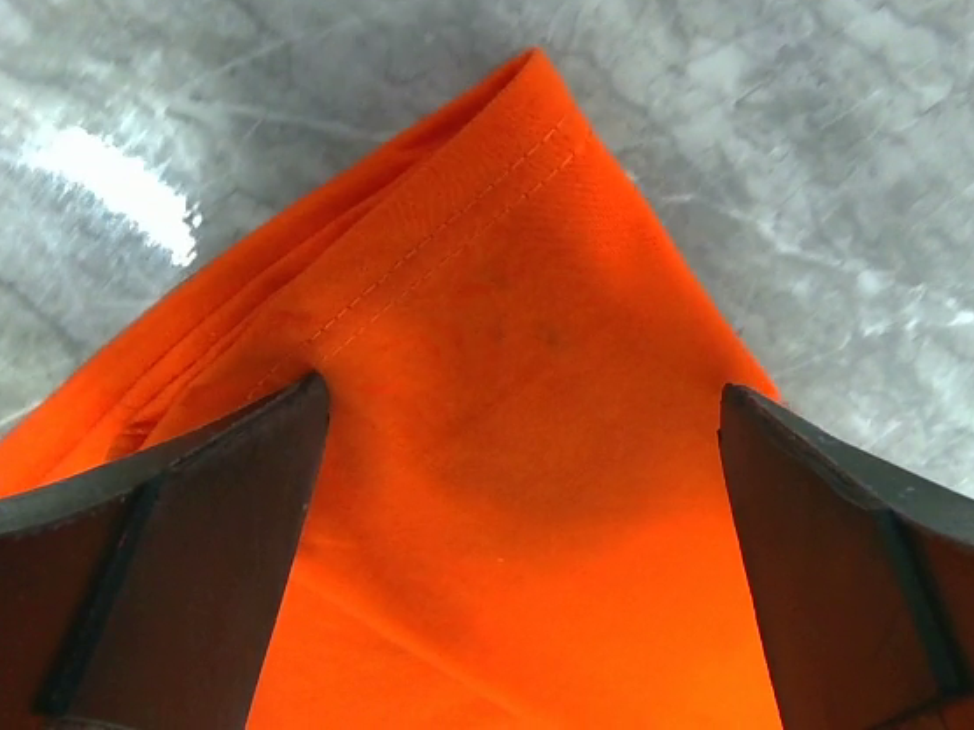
distance from fingertips to the orange fabric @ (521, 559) (centimeters) = 5
